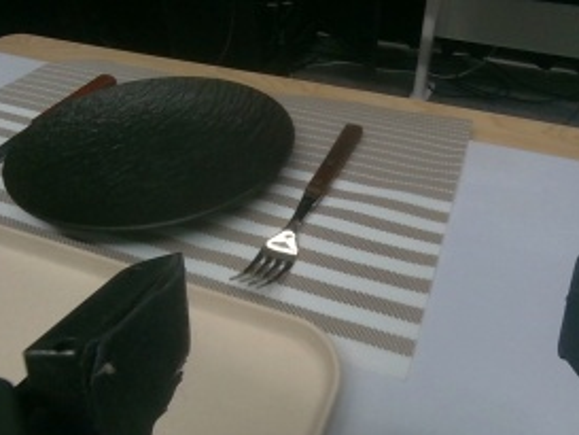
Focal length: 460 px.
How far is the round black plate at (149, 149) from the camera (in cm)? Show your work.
Actual size ≈ 20.4 cm
Edge pixels: (7, 153), (289, 153)
Size in the image = 289 − 7 = 282 px
Depth = focal length × actual size / size in the image = 460 × 20.4 / 282 = 33.3 cm
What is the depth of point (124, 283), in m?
0.08
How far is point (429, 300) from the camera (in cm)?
26.8
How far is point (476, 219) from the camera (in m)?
0.32
